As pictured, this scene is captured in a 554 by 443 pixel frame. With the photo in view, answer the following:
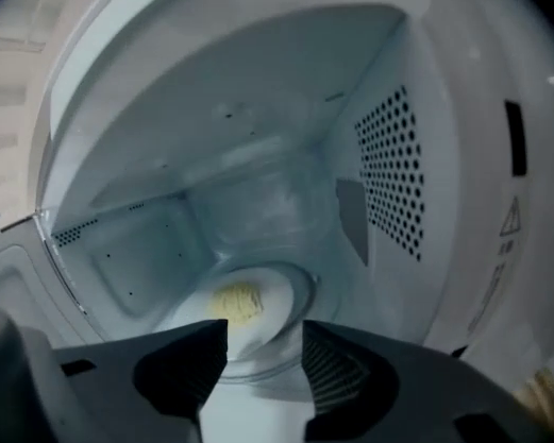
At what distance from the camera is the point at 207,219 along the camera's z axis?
348mm

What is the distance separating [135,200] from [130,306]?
0.16 m

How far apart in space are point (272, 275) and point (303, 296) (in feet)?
0.18

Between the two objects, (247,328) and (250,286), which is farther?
(250,286)

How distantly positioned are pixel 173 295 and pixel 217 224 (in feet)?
0.58

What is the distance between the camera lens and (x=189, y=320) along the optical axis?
0.552 ft

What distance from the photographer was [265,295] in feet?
0.62

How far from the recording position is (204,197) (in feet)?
1.11

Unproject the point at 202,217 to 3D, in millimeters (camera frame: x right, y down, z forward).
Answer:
(-170, -12, 346)

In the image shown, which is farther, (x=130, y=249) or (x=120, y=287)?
(x=130, y=249)

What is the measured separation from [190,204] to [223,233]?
102mm

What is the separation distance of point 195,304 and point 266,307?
11.1cm

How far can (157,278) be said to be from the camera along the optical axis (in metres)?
0.21

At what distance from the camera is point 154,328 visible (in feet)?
0.53

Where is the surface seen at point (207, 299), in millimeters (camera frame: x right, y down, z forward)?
(-98, 110, 200)

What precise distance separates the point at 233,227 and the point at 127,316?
0.25 meters

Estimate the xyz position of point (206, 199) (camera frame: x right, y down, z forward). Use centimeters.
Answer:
(-15.5, -5.2, 33.9)

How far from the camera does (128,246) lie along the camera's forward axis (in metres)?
0.18

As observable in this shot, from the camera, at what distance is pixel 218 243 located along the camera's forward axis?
1.153 ft

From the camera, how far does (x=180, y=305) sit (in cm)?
20.5
